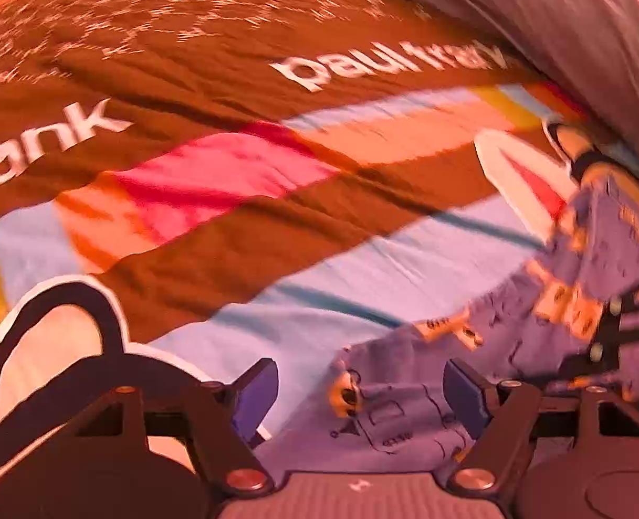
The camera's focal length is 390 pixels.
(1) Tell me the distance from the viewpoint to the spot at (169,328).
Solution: 20.8cm
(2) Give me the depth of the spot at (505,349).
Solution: 22.4cm
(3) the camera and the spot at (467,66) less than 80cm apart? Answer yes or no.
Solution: Yes
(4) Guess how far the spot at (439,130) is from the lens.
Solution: 36.5cm
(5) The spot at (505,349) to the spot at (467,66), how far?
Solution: 42.1cm
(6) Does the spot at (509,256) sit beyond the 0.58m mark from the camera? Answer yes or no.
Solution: No
